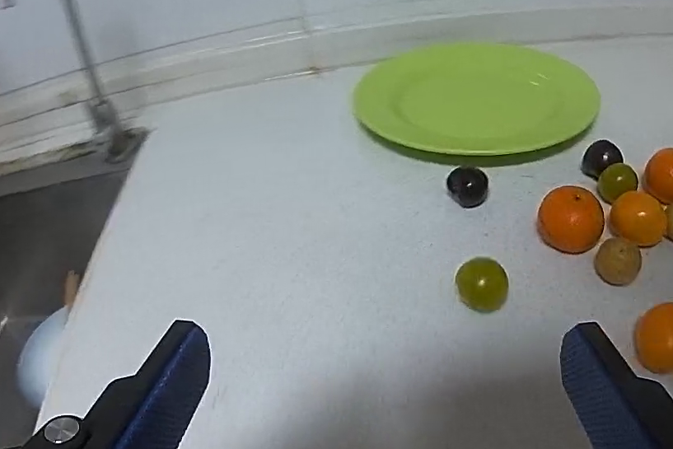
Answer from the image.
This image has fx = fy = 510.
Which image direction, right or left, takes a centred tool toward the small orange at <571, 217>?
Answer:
right
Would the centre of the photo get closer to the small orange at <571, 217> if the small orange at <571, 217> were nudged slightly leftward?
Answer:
yes
